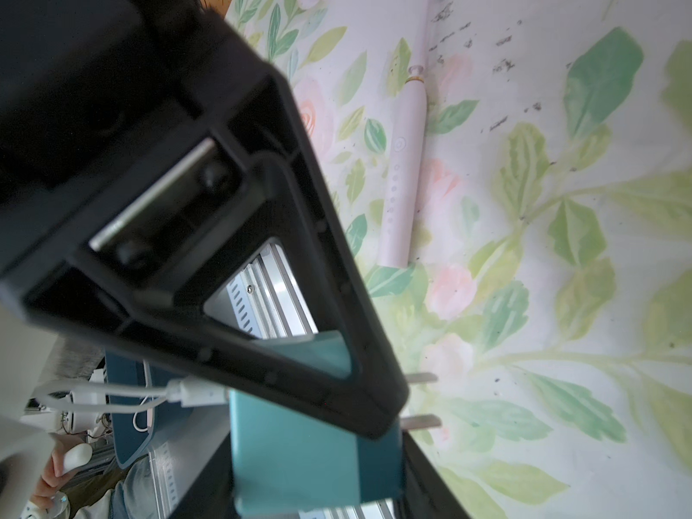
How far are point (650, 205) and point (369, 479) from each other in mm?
194

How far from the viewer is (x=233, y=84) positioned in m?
0.060

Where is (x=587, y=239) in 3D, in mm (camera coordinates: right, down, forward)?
(137, -10, 182)

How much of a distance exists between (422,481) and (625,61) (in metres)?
0.228

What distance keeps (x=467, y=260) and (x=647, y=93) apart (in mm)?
118

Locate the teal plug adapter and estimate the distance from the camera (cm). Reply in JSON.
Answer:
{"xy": [296, 449], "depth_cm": 7.1}

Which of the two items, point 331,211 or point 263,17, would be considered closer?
point 331,211

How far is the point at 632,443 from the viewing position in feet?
0.540

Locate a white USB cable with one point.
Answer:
(187,392)

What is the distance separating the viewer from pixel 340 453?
0.073 metres

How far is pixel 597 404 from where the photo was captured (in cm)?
17.3

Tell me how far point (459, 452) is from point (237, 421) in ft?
0.659

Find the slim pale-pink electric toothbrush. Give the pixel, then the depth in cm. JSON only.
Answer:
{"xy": [402, 171], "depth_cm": 23.3}

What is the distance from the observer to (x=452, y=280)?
22.5 cm

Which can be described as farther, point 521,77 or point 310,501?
point 521,77

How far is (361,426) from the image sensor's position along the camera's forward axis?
0.070 meters

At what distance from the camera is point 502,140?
0.211 m

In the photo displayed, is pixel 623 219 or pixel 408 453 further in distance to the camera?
pixel 623 219

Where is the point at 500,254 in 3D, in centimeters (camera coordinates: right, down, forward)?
(10.2, -0.3, 20.8)

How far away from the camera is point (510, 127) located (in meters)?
0.209
